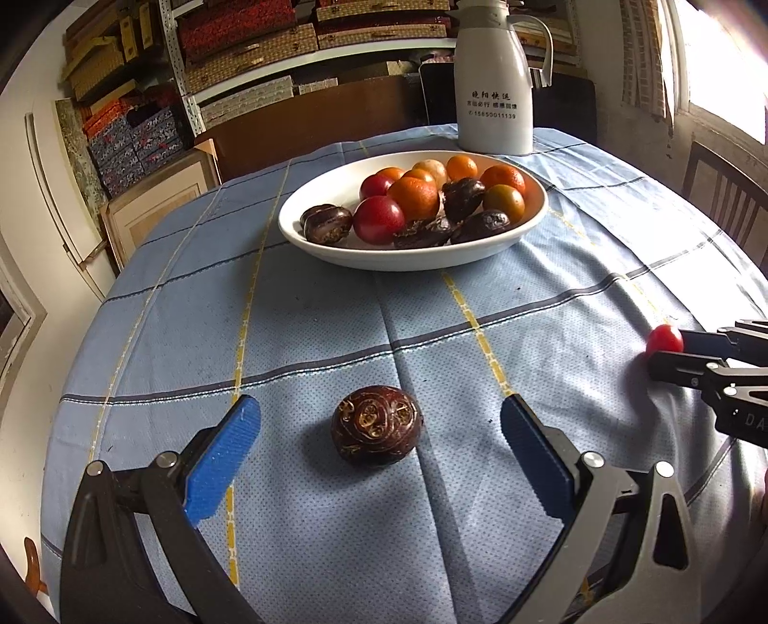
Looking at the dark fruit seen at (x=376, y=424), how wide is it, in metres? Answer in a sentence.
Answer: Measured across, the dark fruit seen at (x=376, y=424) comes to 0.041 metres.
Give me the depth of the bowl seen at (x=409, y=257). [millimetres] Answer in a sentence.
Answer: In camera coordinates, the bowl seen at (x=409, y=257) has a depth of 177 millimetres.
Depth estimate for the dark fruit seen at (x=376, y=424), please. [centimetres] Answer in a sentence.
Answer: The z-distance from the camera to the dark fruit seen at (x=376, y=424) is 12.2 centimetres.
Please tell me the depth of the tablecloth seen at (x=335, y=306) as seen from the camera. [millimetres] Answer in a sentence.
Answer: The tablecloth seen at (x=335, y=306) is at a depth of 211 millimetres.
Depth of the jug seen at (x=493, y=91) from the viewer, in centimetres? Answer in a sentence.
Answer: The camera sees the jug seen at (x=493, y=91) at a depth of 33.6 centimetres.
